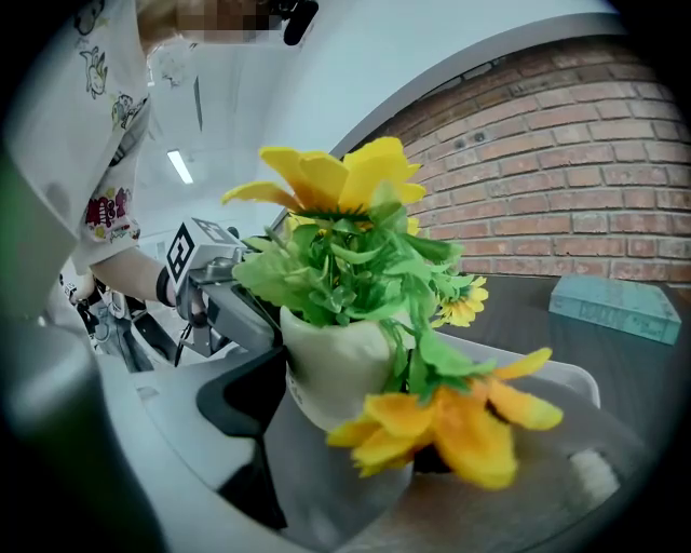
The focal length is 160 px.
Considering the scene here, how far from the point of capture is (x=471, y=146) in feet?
1.192

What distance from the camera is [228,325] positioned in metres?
0.115

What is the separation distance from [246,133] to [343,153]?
2.631 metres

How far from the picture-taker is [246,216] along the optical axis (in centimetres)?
354.3

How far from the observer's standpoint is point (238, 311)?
0.116m

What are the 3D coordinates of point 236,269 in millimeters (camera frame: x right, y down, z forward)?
(-55, -1, 74)

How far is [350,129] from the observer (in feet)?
1.925

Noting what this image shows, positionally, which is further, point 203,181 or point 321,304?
point 203,181

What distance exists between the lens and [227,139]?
1.947 metres

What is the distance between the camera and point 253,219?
362.0cm

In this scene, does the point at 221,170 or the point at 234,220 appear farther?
the point at 234,220

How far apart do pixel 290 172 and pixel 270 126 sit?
98.90 inches

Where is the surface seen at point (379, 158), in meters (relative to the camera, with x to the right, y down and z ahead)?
(0.014, -0.049, 0.062)

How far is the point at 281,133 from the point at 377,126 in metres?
1.288

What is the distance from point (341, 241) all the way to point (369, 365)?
60mm

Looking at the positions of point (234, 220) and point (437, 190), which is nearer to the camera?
point (437, 190)

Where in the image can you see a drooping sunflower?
(463, 427)

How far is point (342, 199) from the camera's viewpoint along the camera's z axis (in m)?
0.071
